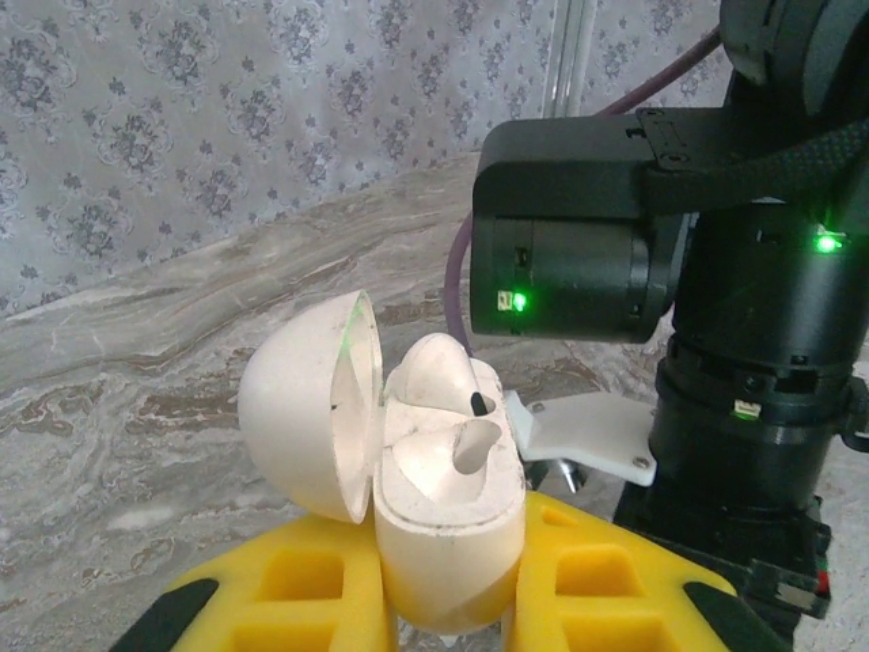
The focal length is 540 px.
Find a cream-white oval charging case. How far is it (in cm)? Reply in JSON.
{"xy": [312, 383], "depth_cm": 6.4}
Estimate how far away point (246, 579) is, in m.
0.06
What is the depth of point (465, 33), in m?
0.66
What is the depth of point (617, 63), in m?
0.75
